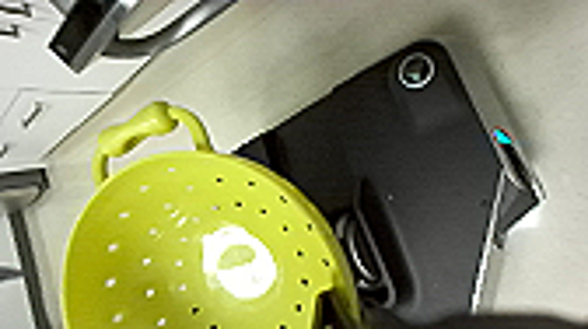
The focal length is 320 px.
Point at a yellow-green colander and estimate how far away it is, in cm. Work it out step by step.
Pixel: (197, 257)
Opposite edges: (82, 215), (320, 215)
Size in pixels = 320 - 82 = 238 px
Actual size ~ 12.0 cm
Distance from the camera = focal length * actual size / size in pixels = 320 * 12.0 / 238 = 16.1 cm
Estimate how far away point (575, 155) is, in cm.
63.4
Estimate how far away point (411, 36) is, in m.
0.778
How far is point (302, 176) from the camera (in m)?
0.720
